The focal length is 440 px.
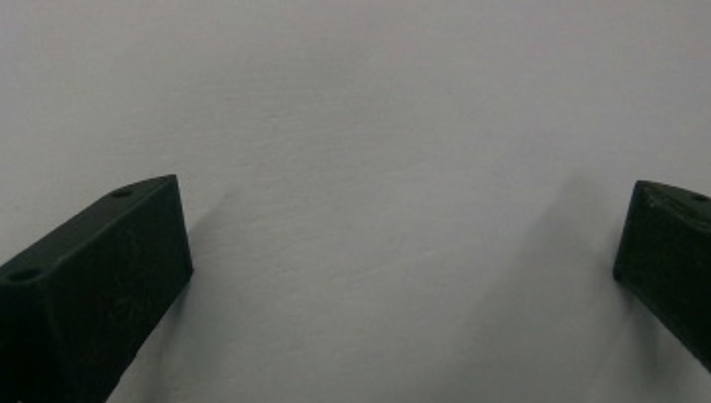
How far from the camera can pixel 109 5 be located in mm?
128

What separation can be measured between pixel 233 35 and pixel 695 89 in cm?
12.8

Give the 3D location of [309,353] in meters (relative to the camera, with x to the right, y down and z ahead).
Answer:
(-0.010, 0.032, 0.091)

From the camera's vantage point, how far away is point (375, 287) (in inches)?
3.78

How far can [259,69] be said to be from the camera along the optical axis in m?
0.119

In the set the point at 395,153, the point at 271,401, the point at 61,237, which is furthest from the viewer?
the point at 395,153

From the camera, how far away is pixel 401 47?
0.397 feet

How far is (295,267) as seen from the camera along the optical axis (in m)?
0.098

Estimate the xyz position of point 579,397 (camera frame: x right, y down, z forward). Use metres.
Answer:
(0.046, 0.040, 0.087)

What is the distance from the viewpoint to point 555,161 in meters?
0.107

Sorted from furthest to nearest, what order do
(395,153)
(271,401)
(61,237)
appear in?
(395,153)
(271,401)
(61,237)

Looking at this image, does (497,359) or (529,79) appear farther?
(529,79)

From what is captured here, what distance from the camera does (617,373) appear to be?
8.8 centimetres

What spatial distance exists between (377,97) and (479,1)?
0.150 feet

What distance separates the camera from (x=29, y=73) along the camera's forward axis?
0.119 meters

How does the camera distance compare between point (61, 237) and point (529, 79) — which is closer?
point (61, 237)

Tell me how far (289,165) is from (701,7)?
0.130 m

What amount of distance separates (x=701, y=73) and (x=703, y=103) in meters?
0.010

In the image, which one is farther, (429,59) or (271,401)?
(429,59)

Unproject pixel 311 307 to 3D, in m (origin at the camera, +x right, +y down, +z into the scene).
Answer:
(-0.009, 0.023, 0.094)

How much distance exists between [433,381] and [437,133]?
0.194 ft

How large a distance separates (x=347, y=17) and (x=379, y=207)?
0.060m

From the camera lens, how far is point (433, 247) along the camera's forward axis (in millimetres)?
100
